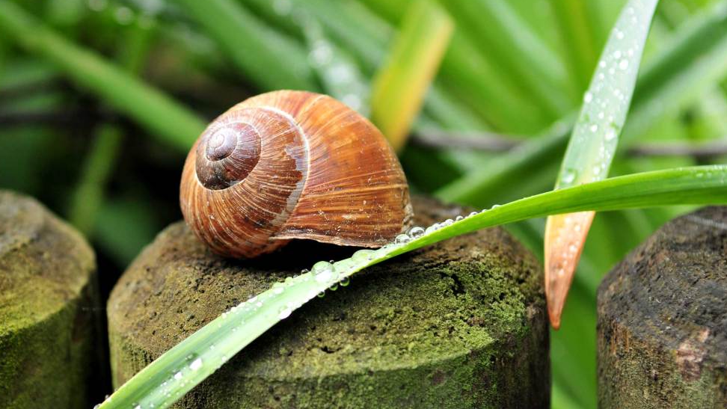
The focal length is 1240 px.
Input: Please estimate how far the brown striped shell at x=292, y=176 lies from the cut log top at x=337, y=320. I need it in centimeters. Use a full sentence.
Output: The distance from the brown striped shell at x=292, y=176 to the cut log top at x=337, y=320 is 2.5 cm.
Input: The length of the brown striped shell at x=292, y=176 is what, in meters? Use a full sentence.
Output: From one end to the other, the brown striped shell at x=292, y=176 is roughly 0.036 m.
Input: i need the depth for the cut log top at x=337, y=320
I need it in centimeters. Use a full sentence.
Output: The distance from the camera to the cut log top at x=337, y=320 is 19.2 cm.
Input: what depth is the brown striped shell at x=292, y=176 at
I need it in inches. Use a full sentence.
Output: The camera sees the brown striped shell at x=292, y=176 at a depth of 7.9 in.
